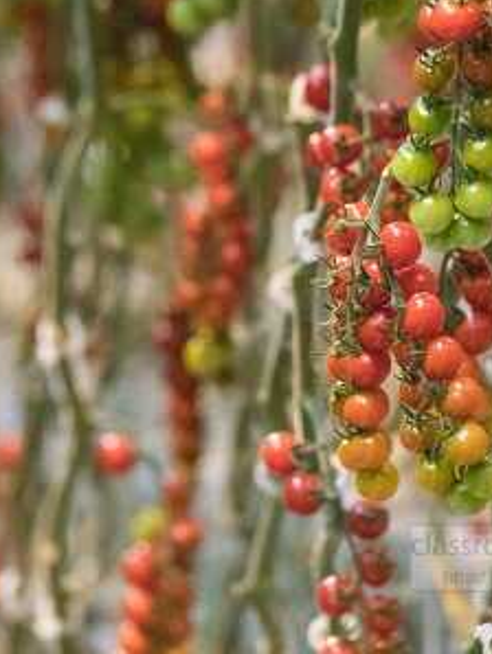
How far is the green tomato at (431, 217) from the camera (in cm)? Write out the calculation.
Opposite edges: (408, 213), (455, 213)
True size ≈ 2.8 cm
Apparent size = 455 - 408 = 47 px
Focal length ≈ 3110 px
Distance = focal length * true size / apparent size = 3110 * 2.8 / 47 = 185.3 cm
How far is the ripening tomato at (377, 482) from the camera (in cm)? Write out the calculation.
Opposite edges: (354, 482), (399, 482)
True size ≈ 2.8 cm
Apparent size = 399 - 354 = 45 px
Distance = focal length * true size / apparent size = 3110 * 2.8 / 45 = 193.5 cm
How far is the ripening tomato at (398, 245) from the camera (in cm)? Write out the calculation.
Opposite edges: (398, 220), (398, 269)
True size ≈ 3.0 cm
Apparent size = 269 - 220 = 49 px
Distance = focal length * true size / apparent size = 3110 * 3.0 / 49 = 190.4 cm
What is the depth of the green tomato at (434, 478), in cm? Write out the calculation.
Opposite edges: (416, 478), (453, 478)
True size ≈ 2.3 cm
Apparent size = 453 - 416 = 37 px
Distance = focal length * true size / apparent size = 3110 * 2.3 / 37 = 193.3 cm
